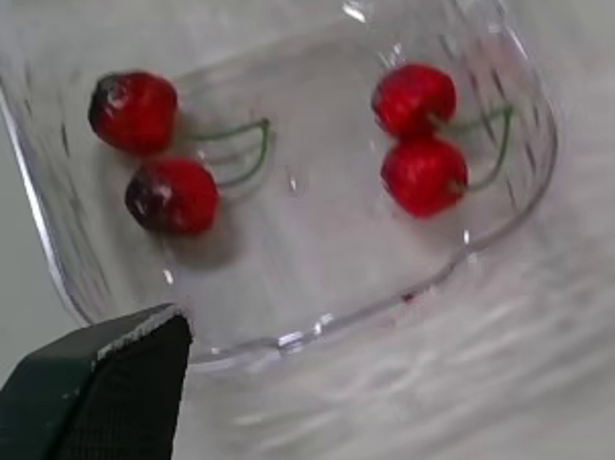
Prompt: Does the width of the cherry at (x=135, y=104) exceed 10 mm?
Response: yes

